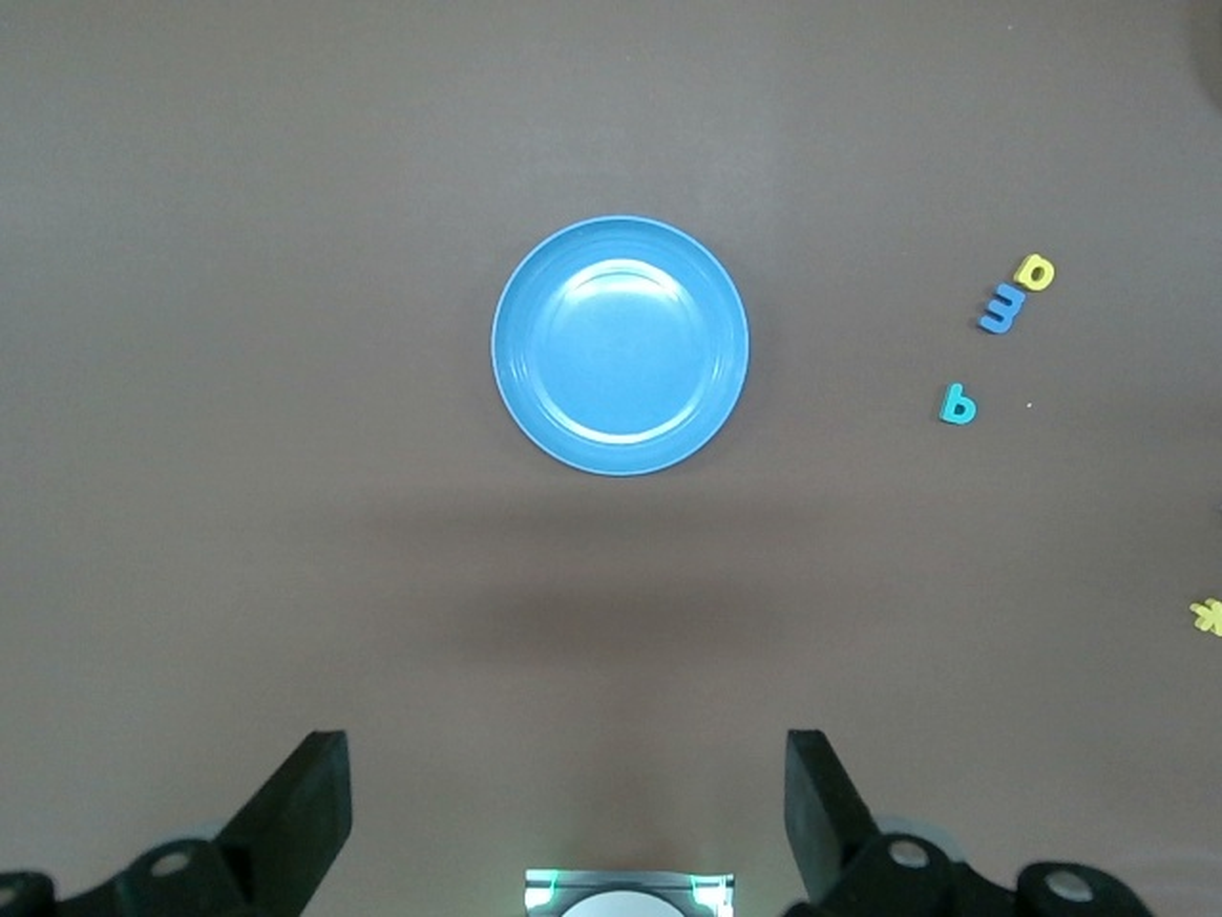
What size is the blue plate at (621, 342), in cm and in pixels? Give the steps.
Physical size ~ 19.9 cm
Opposite edges: (621, 216), (621, 476)
Size in pixels = 476 - 216 = 260 px
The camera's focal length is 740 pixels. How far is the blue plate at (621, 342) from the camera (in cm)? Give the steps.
Distance from the camera = focal length * physical size / size in pixels = 740 * 19.9 / 260 = 56.6 cm
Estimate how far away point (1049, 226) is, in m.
0.577
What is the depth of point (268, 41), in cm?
54.8
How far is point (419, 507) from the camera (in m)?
0.616
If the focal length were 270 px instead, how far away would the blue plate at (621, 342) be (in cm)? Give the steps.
Distance from the camera = focal length * physical size / size in pixels = 270 * 19.9 / 260 = 20.7 cm
